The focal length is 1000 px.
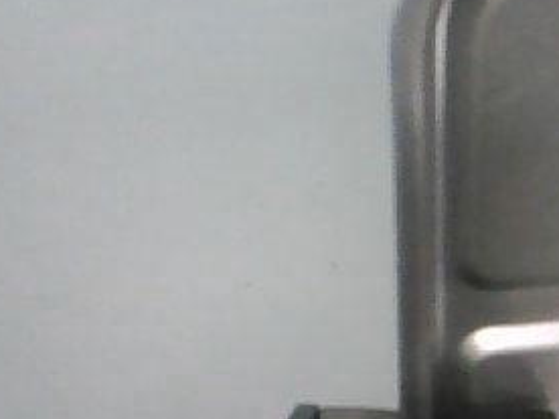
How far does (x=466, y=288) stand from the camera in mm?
116

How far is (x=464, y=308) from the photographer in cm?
11.6

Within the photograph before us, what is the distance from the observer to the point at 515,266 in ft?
0.38

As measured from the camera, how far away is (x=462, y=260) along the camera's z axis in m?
0.12

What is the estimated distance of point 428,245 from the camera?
0.11 meters

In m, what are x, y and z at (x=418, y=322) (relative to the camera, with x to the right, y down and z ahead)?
(0.016, 0.013, 0.111)

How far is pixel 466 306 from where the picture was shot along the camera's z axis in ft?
0.38

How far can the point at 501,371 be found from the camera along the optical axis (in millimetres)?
115

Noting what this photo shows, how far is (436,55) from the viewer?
0.344ft

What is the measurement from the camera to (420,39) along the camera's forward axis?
10.4 cm
